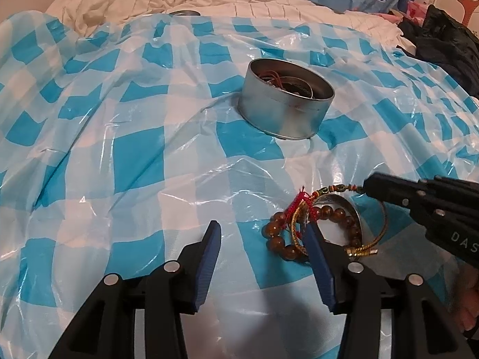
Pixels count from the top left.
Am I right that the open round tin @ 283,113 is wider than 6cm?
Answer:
yes
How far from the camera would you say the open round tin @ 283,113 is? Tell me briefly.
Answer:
Around 19.2cm.
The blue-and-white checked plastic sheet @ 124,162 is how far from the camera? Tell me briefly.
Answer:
Looks like 16.4cm.
